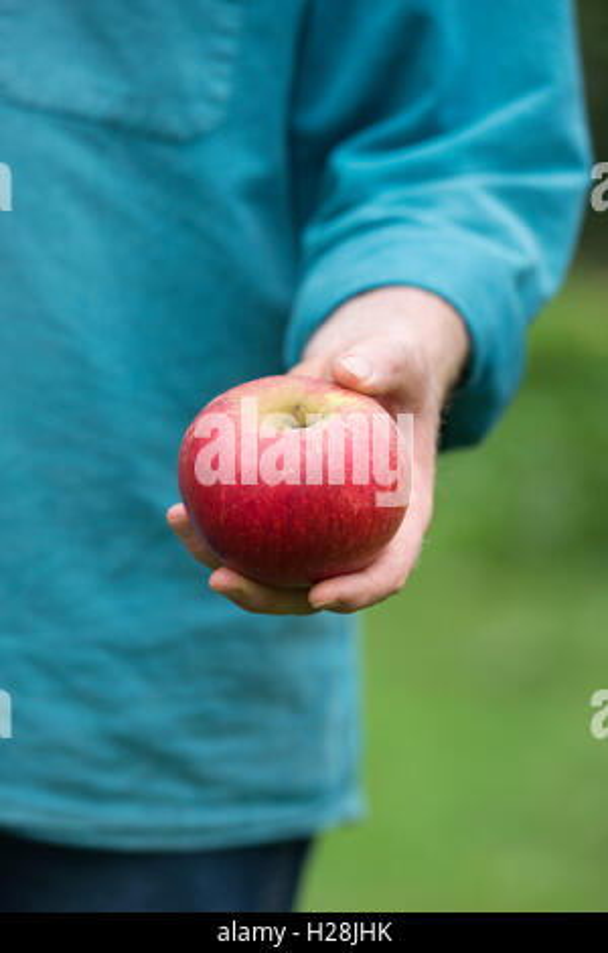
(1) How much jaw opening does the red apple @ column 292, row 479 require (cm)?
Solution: around 8.3 cm
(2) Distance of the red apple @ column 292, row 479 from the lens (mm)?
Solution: around 793 mm
